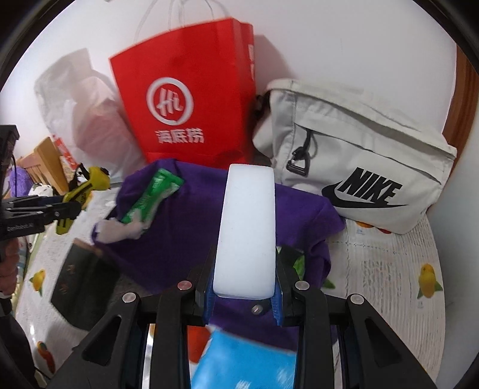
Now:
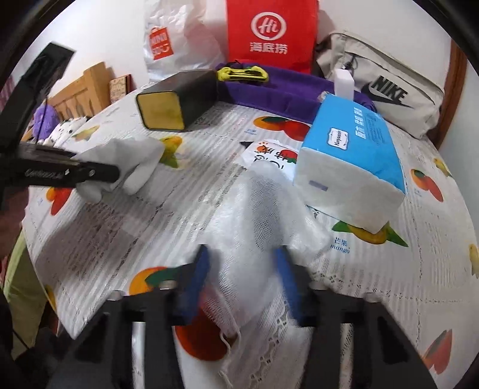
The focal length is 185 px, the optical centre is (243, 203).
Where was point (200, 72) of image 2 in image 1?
[84, 261]
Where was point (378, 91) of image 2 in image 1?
[351, 195]
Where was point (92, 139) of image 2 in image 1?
[44, 299]
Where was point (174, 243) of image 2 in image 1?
out of view
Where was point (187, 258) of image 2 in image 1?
out of view
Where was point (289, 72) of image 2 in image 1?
[211, 175]
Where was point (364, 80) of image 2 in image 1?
[328, 180]
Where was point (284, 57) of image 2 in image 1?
[203, 147]
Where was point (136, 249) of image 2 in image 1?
out of view
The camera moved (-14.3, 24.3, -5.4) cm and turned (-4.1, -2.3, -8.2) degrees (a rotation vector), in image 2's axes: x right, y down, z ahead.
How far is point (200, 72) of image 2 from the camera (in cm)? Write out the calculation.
Match in image 1: (84, 261)
Lens distortion: too large to triangulate
Depth ≈ 23.3 cm
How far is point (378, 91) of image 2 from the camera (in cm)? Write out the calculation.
Match in image 1: (351, 195)
Lens distortion: too large to triangulate
Depth ≈ 26.9 cm
